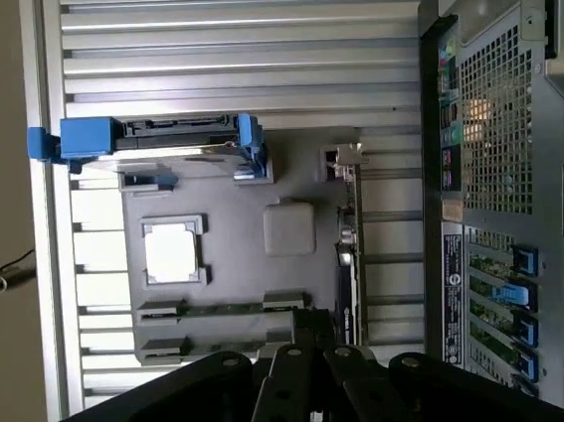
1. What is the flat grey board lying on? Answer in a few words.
A slatted metal surface
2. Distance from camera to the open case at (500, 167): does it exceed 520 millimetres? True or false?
false
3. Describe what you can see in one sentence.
A black gripper reaches over a grey board with computer-like parts, lying on a slatted metal surface beside a metal casing with a perforated panel.
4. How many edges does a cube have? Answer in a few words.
Twelve edges
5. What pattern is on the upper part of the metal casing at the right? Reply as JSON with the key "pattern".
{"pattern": "grid of small holes"}
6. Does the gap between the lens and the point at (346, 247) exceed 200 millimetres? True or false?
true
